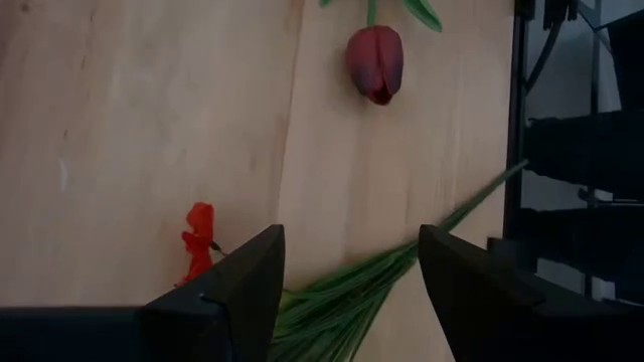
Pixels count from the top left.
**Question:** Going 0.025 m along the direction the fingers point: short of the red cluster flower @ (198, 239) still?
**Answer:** Yes.

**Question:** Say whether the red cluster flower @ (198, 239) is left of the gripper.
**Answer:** Yes.

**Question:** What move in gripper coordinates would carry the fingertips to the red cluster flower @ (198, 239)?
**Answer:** Left by 0.076 m, down by 0.030 m, forward by 0.052 m.

